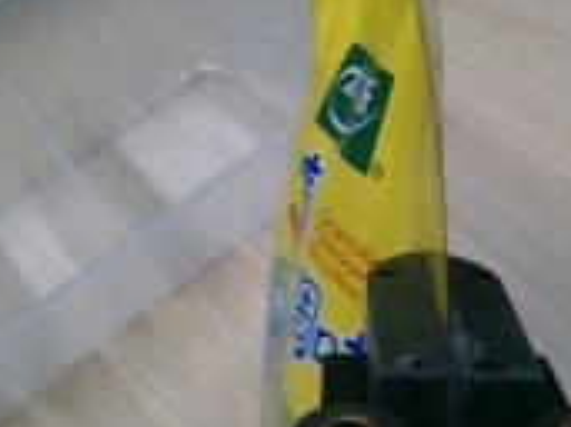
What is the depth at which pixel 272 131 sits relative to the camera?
39.0cm

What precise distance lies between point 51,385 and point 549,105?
0.877 ft

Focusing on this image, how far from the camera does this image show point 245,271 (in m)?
0.334

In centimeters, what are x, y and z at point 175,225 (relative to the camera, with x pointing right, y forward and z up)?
(-4.4, 30.1, -0.5)

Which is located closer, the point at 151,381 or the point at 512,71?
the point at 151,381

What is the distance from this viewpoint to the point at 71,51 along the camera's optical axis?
0.387 metres

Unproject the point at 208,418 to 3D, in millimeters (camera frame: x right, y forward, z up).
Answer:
(-30, 290, -82)

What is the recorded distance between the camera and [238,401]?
292mm

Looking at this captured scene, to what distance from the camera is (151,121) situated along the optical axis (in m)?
0.417

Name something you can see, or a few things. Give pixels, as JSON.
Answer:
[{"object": "pouch", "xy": [358, 138]}]

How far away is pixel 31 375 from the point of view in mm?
302

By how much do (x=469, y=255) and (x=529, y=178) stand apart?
0.167 ft

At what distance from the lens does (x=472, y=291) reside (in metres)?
0.102

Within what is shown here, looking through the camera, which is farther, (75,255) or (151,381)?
(75,255)

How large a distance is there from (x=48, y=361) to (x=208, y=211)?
0.090m

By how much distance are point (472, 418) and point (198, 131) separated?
0.342 meters

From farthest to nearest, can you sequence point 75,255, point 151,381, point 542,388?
point 75,255 → point 151,381 → point 542,388

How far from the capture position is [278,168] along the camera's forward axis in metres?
0.324
